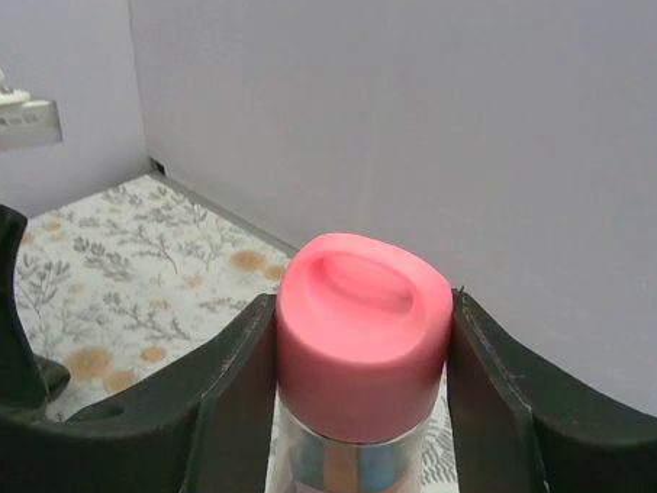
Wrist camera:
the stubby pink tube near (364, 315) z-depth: 4.9 inches
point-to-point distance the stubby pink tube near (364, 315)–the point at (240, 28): 22.4 inches
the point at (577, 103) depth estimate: 16.8 inches
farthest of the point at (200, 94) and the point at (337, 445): The point at (200, 94)
